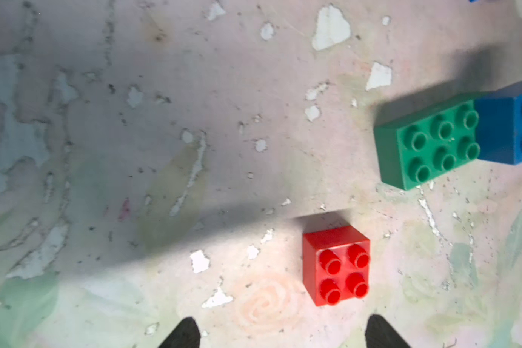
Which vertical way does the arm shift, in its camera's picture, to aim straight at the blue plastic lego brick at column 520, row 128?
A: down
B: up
B
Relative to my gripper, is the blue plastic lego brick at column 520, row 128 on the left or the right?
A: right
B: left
A
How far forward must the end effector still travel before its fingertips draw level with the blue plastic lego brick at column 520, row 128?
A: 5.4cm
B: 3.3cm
A
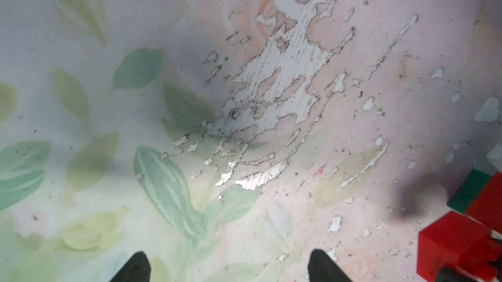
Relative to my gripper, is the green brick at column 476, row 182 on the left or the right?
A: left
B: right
B
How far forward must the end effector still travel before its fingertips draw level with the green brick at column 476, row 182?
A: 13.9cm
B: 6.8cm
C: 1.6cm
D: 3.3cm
B
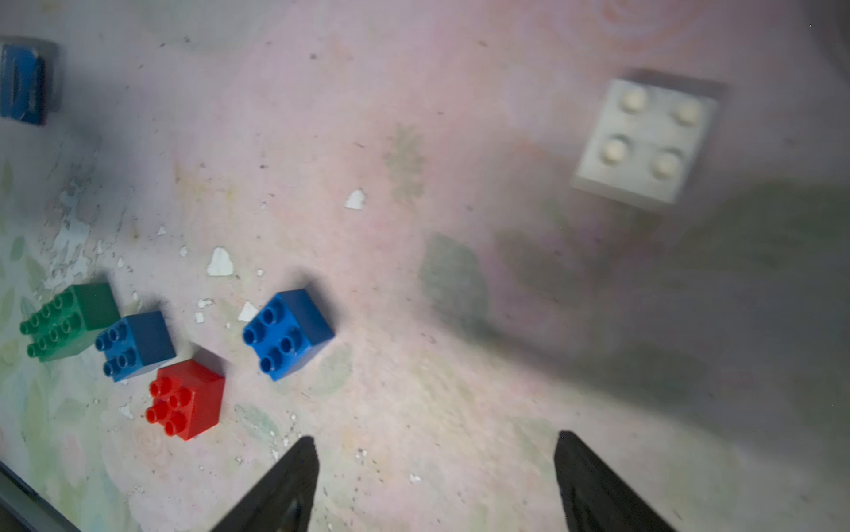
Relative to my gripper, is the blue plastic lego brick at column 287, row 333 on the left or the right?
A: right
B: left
B
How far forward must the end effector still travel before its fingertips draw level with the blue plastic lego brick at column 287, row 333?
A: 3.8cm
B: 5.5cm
B
